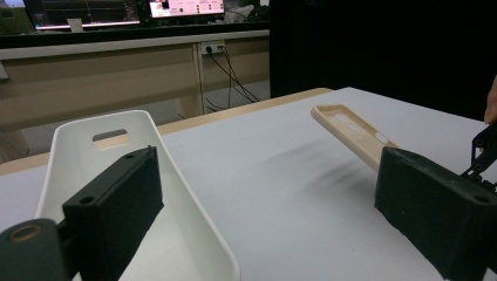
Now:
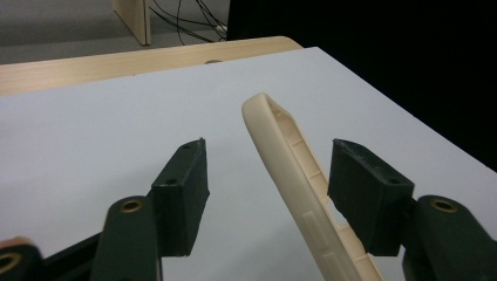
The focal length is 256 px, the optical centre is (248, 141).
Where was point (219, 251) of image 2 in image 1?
[307, 192]
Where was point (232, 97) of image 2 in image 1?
[292, 121]
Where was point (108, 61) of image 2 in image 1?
[202, 118]
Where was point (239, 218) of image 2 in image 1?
[316, 177]
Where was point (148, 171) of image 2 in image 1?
[248, 160]
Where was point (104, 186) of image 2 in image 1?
[224, 168]
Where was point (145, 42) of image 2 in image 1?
hidden
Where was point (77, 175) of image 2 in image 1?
[207, 164]
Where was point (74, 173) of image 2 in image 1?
[205, 164]
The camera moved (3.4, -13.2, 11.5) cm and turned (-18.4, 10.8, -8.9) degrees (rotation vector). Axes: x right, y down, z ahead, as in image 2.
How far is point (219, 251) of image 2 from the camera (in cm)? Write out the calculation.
Match in image 1: (307, 192)
Lens distortion: small
Corrected for the turn = (307, 192) rotated by (18.4, -10.8, 8.9) degrees = (255, 113)
Shift in y = 113 − 251 = -138 px
Pixels from centre = 113 − 141 = -28 px
Depth = (focal length × move down − pixels from centre × move ahead) / shift = (256 × (-13.2) − (-28) × 11.5) / (-138) = (-3379.2 − (-322)) / (-138) = -3057.2 / (-138) = 22.2 cm
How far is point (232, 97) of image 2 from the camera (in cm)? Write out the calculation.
Match in image 1: (292, 121)
Lens distortion: small
Corrected for the turn = (292, 121) rotated by (18.4, -10.8, 8.9) degrees = (254, 38)
Shift in y = 38 − 97 = -59 px
Pixels from centre = 38 − 141 = -103 px
Depth = (focal length × move down − pixels from centre × move ahead) / shift = (256 × (-13.2) − (-103) × 11.5) / (-59) = (-3379.2 − (-1184.5)) / (-59) = -2194.7 / (-59) = 37.2 cm
